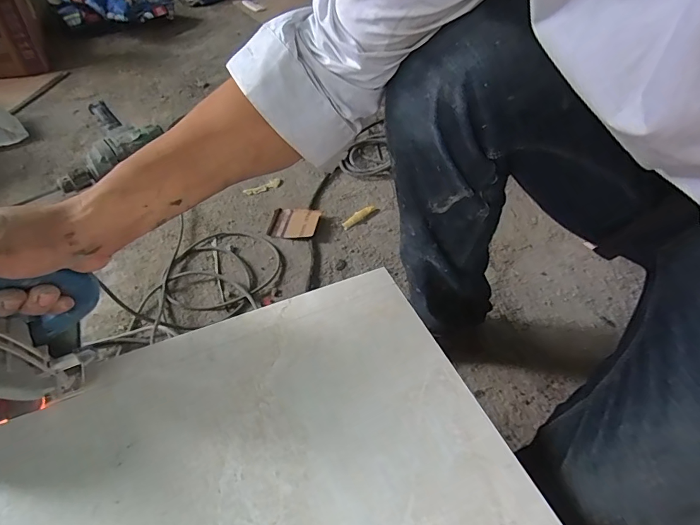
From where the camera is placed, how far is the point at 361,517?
1.055 ft

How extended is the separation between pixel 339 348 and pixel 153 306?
527mm

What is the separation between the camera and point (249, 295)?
79.7cm

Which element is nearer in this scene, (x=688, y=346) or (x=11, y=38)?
(x=688, y=346)

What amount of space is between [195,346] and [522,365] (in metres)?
0.56

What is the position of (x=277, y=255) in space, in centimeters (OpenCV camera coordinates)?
(-16.0, -1.6, 88.0)

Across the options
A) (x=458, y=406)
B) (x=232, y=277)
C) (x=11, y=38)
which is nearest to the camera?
(x=458, y=406)

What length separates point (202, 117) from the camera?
1.210 ft

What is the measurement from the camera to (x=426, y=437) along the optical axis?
0.37m

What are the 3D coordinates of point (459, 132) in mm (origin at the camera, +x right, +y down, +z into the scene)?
(93, -113, 372)

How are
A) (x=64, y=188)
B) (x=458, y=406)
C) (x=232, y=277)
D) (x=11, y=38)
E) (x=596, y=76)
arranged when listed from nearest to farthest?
1. (x=596, y=76)
2. (x=458, y=406)
3. (x=232, y=277)
4. (x=64, y=188)
5. (x=11, y=38)

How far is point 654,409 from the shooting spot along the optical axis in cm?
38.5

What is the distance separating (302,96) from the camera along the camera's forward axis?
373 mm

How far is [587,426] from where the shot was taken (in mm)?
398

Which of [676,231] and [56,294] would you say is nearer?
[56,294]

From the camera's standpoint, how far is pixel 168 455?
0.35 metres

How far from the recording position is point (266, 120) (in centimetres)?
37.6

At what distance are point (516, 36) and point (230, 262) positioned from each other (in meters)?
0.68

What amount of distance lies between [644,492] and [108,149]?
112.1 cm

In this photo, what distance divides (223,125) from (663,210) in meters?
0.44

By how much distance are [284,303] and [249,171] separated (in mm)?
152

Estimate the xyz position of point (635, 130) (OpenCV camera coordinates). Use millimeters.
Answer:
(152, -71, 241)

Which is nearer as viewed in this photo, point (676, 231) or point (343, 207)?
point (676, 231)
